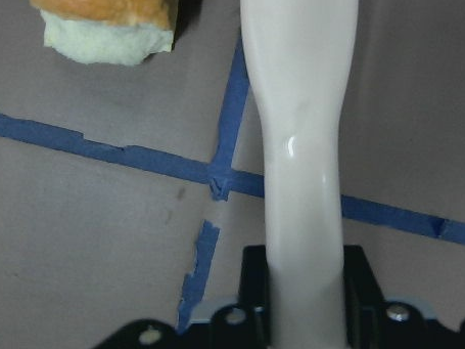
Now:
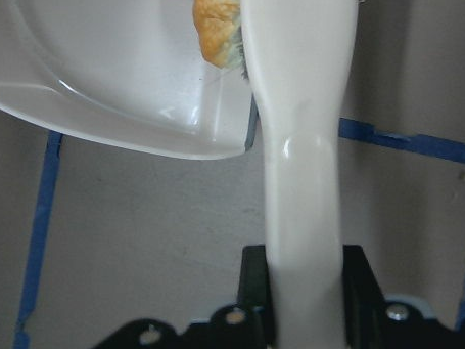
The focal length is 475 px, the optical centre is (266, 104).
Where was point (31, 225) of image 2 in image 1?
out of view
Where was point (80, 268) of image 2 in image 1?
out of view
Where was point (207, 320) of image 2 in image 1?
on the gripper
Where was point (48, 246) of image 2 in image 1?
out of view
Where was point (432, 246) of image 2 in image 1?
[144, 271]
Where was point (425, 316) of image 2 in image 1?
on the gripper
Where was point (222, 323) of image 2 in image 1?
on the gripper
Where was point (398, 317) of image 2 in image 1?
on the gripper
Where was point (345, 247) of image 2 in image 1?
on the gripper
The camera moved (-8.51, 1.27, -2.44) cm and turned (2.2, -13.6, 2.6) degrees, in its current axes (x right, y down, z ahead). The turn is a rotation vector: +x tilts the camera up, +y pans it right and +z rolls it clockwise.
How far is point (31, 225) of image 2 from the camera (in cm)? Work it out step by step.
In image 1: out of view, so can't triangulate
Depth ≈ 28.2 cm
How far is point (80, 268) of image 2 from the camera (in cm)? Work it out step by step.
In image 1: out of view, so can't triangulate
Depth ≈ 27.7 cm
